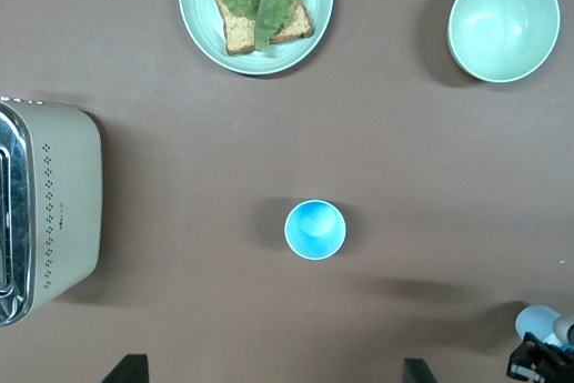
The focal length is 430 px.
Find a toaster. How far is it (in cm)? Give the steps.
Pixel: (22, 158)
Edges: (23, 100), (23, 316)
Span in the image = 316 − 100 = 216 px
Physical span ≈ 24.2 cm
Depth = focal length × physical span ÷ span in the image = 430 × 24.2 ÷ 216 = 48.2 cm
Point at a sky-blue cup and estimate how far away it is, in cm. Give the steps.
Pixel: (315, 225)
Edges: (284, 229), (345, 229)
Span in the image = 345 − 284 = 61 px
Physical span ≈ 8.4 cm
Depth = focal length × physical span ÷ span in the image = 430 × 8.4 ÷ 61 = 59.2 cm
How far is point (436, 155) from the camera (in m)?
0.608
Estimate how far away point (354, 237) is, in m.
0.632
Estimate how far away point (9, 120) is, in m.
0.434
